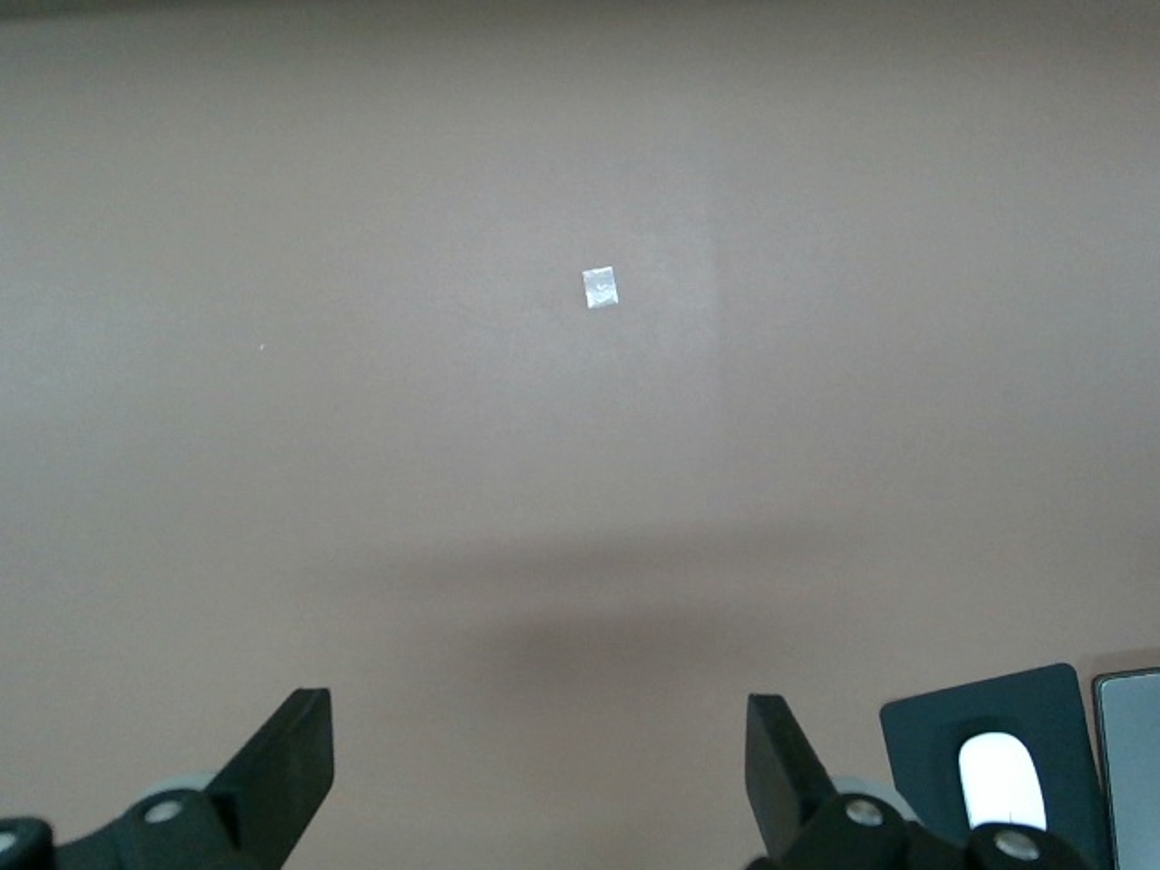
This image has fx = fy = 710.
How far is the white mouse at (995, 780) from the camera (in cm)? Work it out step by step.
Real size: about 5.8 cm
Opposite edges: (961, 781), (1037, 779)
Size in the image = sqrt((1037 - 961)^2 + (781 - 779)^2) = 76 px
Depth = focal length * real size / size in the image = 710 * 5.8 / 76 = 54.2 cm
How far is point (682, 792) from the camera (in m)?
0.581
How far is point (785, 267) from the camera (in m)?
0.551
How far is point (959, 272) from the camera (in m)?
0.547
